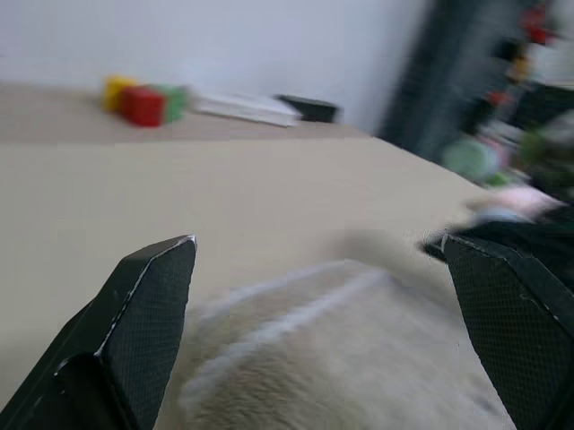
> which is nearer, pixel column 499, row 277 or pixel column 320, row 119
Pixel column 499, row 277.
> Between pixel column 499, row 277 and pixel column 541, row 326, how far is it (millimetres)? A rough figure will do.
14 millimetres.
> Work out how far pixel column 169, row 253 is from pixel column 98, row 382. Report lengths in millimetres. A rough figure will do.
33 millimetres.
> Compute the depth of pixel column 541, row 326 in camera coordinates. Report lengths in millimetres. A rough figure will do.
64 millimetres.
